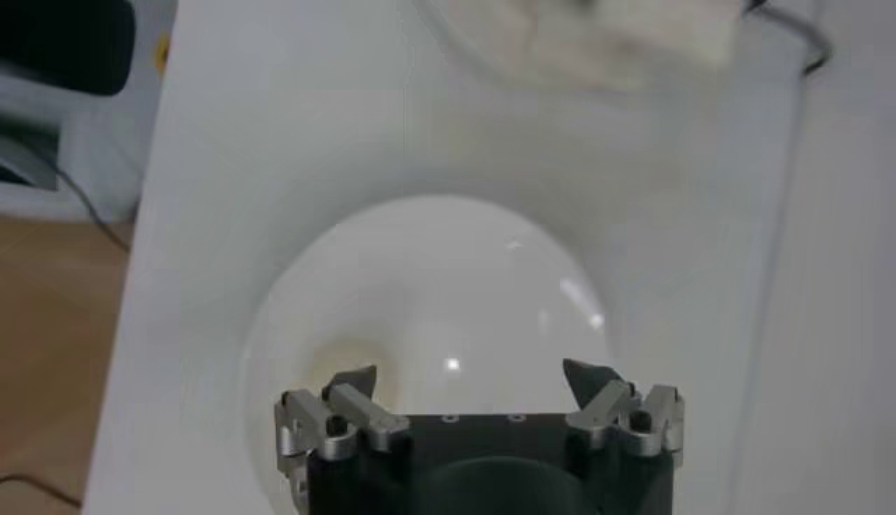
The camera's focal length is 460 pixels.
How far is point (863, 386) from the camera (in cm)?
52.9
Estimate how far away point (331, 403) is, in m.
0.171
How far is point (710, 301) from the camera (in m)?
0.471
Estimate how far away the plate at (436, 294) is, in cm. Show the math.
Actual size: about 28.4 cm
Opposite edges: (249, 348), (587, 286)
Apparent size = sqrt((587 - 249)^2 + (348 - 286)^2) = 344 px
Distance from the camera = focal length * actual size / apparent size = 460 * 28.4 / 344 = 38.0 cm
